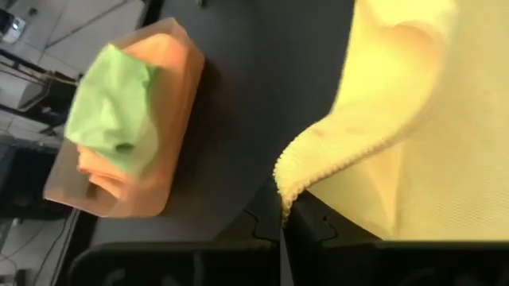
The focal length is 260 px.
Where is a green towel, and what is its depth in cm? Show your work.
Location: (110, 121)
Edges: (101, 153), (145, 62)
Span in the image = sqrt((145 - 101)^2 + (153 - 62)^2) = 101 px
Physical span: about 12.5 cm
Distance = focal length * physical span / span in the image = 260 * 12.5 / 101 = 32.2 cm
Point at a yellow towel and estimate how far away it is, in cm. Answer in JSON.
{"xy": [400, 160], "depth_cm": 17.3}
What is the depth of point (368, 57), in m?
0.193
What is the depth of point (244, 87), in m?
0.313
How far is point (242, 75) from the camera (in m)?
0.322
